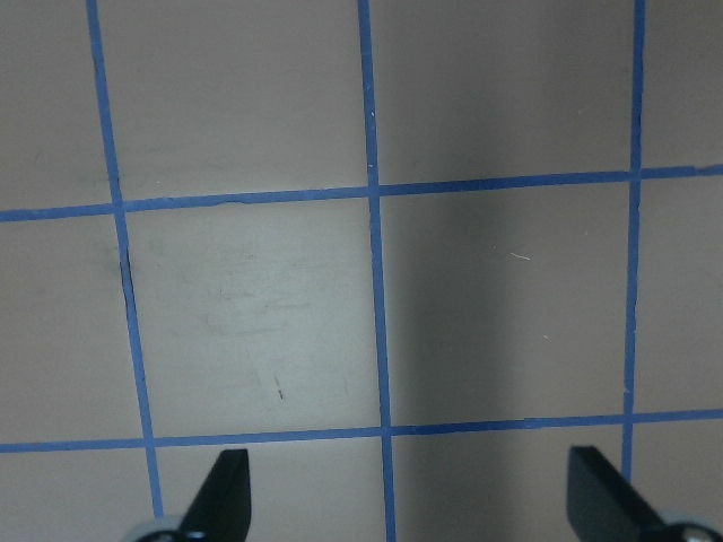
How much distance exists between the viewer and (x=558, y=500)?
53.4cm

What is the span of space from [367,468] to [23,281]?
0.385 meters

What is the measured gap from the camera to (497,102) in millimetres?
471

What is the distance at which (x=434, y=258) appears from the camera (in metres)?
0.496

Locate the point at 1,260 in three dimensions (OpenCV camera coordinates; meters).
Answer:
(-0.352, -0.009, 0.502)

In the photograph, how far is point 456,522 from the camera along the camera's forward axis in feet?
1.770

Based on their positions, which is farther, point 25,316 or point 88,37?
point 25,316

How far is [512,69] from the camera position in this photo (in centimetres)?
46.6

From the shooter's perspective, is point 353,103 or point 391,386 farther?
point 391,386

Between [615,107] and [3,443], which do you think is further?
[3,443]

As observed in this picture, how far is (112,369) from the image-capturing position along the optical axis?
51.8 cm

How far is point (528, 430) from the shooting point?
52.2cm

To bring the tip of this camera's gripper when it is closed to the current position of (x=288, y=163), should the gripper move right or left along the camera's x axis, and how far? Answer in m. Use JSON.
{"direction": "left", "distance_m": 0.084}

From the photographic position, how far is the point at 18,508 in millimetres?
545

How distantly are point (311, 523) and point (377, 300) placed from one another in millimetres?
247

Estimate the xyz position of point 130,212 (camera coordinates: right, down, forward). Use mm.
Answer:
(-223, -54, 493)

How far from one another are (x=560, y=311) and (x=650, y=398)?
12.8 cm

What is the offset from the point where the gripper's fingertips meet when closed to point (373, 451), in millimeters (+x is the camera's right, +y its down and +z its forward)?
(-5, 125, 368)

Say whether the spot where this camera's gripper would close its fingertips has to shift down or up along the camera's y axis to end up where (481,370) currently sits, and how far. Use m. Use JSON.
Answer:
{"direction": "down", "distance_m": 0.041}

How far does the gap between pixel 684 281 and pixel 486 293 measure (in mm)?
187

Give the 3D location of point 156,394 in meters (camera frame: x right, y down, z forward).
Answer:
(-0.210, 0.125, 0.522)

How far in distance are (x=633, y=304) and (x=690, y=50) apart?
233 mm

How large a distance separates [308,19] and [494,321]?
32.5cm

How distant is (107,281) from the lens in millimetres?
504

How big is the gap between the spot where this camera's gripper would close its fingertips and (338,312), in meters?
0.348
